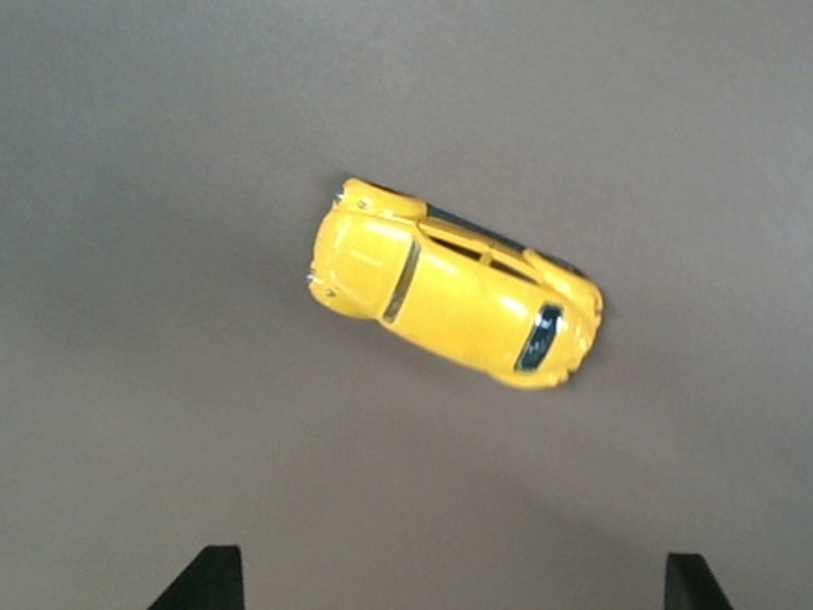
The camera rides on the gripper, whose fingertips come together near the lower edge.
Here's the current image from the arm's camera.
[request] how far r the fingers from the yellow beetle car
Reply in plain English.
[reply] About 0.100 m from the yellow beetle car.
